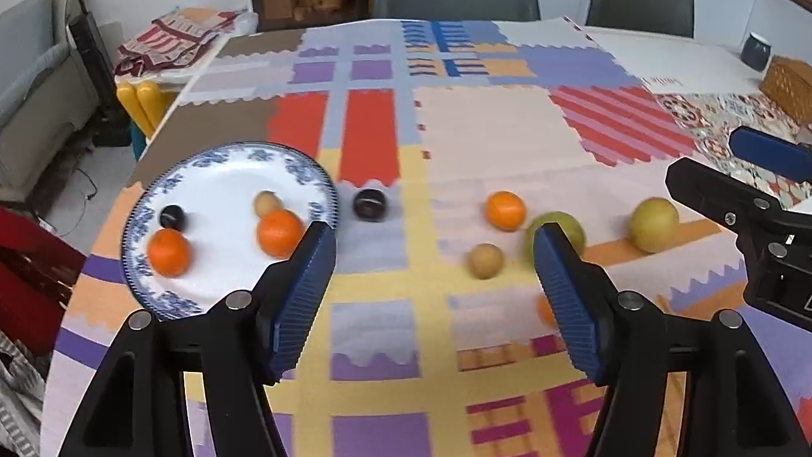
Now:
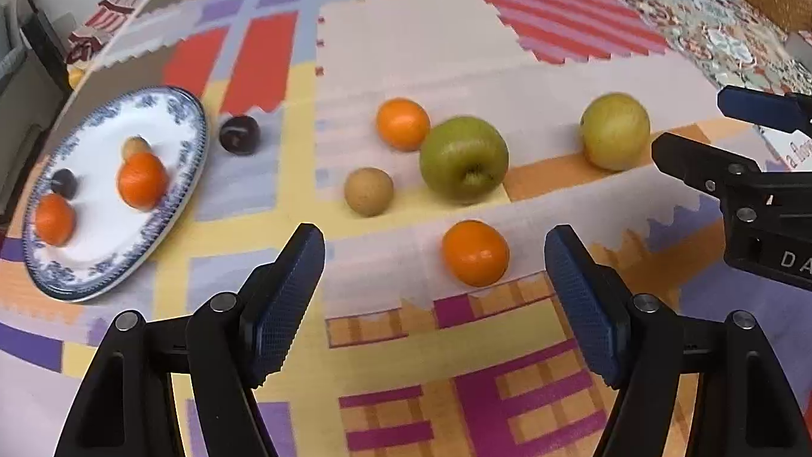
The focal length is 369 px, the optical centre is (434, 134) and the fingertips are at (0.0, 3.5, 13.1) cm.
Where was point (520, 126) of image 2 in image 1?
[588, 216]
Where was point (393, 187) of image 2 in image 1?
[503, 258]
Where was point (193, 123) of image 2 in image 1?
[319, 186]
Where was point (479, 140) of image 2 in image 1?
[566, 228]
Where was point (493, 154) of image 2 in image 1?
[576, 238]
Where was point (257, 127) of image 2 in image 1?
[385, 201]
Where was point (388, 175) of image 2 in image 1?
[500, 250]
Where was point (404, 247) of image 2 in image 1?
[510, 301]
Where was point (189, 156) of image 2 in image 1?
[323, 216]
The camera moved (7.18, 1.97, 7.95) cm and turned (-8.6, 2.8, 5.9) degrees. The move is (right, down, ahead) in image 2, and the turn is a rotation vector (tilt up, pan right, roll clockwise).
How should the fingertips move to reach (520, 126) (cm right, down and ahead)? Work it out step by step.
Same point in image 1: (588, 216)
Lens distortion: too large to triangulate
Depth ≈ 26.1 cm
Right of the camera = (x − centre x) × depth / focal length = (520 − 434) × 26.1 / 369 = 6.1 cm
Down from the camera = (y − centre y) × depth / focal length = (126 − 134) × 26.1 / 369 = -0.6 cm
Offset = (right, down, depth) − fingertips = (6.1, -0.6, 26.1) − (0.0, 3.5, 13.1) = (6.1, -4.1, 13.0) cm
Between the fingers? no
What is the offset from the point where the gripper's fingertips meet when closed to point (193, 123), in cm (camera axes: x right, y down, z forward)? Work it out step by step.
Same point in image 1: (319, 186)
Lens distortion: too large to triangulate
Depth ≈ 24.5 cm
Right of the camera ≈ -18.9 cm
Down from the camera ≈ -0.9 cm
Offset = (right, down, depth) − fingertips = (-18.9, -0.9, 24.5) − (0.0, 3.5, 13.1) = (-18.9, -4.4, 11.4) cm
Between the fingers? no
